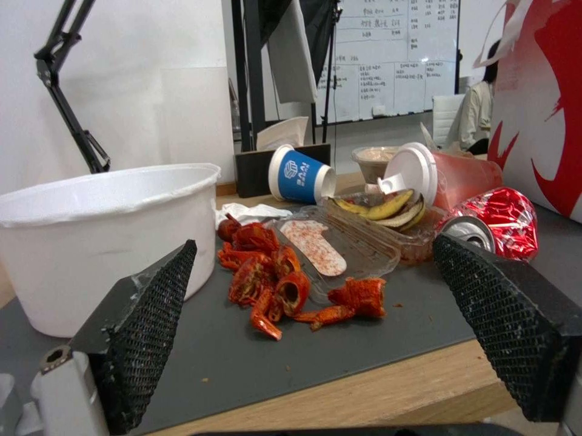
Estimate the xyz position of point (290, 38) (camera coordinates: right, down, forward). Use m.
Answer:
(-0.007, -0.683, 1.436)

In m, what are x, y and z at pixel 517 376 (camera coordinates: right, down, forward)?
(0.065, 0.033, 0.084)

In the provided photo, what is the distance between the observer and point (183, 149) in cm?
73.3

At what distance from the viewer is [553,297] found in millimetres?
79

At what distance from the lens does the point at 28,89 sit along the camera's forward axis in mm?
649

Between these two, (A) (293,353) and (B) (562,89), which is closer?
(A) (293,353)

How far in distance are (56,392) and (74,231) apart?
0.18 meters

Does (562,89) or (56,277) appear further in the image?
(562,89)

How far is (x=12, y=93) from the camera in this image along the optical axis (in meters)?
0.65

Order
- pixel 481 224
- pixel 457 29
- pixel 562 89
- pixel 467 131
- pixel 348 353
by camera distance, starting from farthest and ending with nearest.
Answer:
pixel 457 29
pixel 467 131
pixel 562 89
pixel 481 224
pixel 348 353

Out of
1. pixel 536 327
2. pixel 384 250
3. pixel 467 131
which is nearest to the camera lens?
pixel 536 327

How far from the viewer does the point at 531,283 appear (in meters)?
0.08

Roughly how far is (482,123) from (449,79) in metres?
1.44

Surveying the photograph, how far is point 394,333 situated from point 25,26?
842 mm

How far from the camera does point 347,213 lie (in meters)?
0.40

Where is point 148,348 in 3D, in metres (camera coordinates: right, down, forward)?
(-0.044, 0.029, 0.090)

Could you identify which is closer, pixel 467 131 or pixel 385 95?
pixel 467 131

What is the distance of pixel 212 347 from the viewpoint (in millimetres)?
231

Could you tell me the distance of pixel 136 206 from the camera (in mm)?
222

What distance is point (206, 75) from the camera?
68.1 cm

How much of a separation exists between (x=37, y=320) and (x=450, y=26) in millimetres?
3282

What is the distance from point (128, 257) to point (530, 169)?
556mm

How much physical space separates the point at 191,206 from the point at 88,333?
201mm
